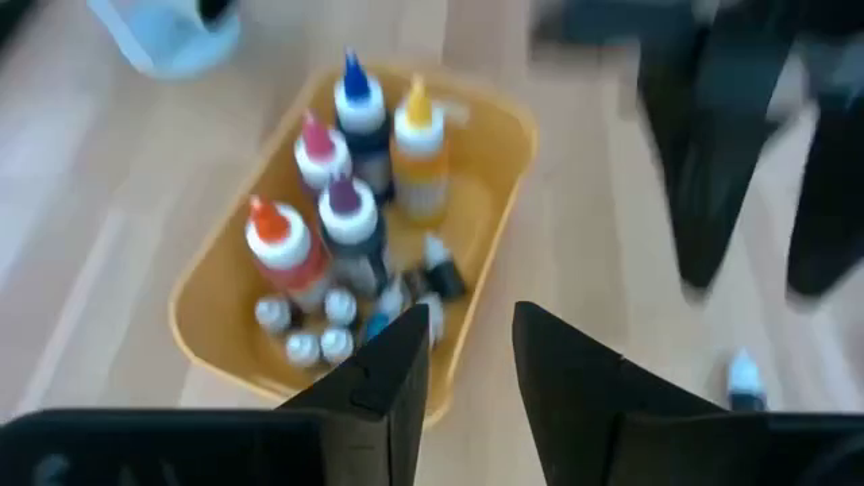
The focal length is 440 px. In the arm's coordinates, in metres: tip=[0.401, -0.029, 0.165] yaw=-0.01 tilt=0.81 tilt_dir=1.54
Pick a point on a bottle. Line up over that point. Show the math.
Bottle: pixel (286, 247)
Where the gripper would land: (447, 406)
Error right in the image ≈ -0.079 m
Error up in the image ≈ 0.059 m
Image right, in the arm's axes = (cos(yaw), sin(yaw)) = (cos(-0.01), sin(-0.01)) = (1.000, -0.010)
Image up, in the arm's axes = (-sin(yaw), cos(yaw)) = (0.010, 1.000)
Move = error right × image right + error up × image up = -0.079 × (1.000, -0.010) + 0.059 × (0.010, 1.000) = (-0.078, 0.060) m
Target = tip + move = (0.401, -0.029) + (-0.078, 0.060) = (0.323, 0.031) m
Distance to move = √((-0.078)² + 0.060²) = 0.098 m
Already lined up (within 0.02 m)? 0.098 ≥ 0.02, so no
